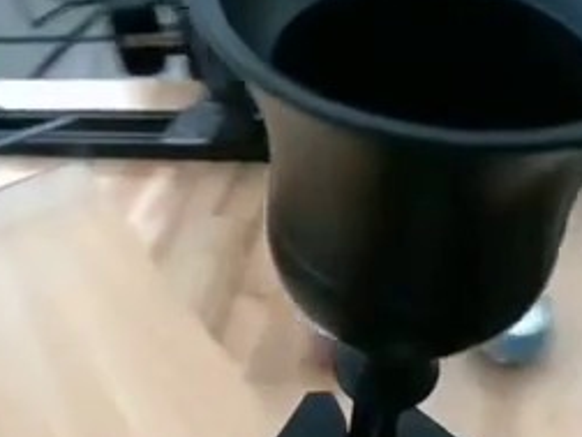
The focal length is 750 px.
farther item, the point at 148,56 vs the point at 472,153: The point at 148,56
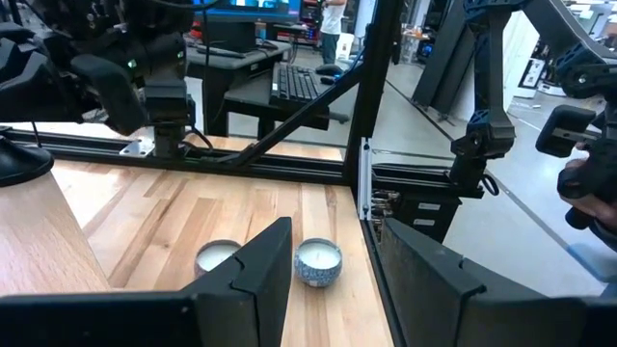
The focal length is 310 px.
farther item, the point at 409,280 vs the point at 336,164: The point at 336,164
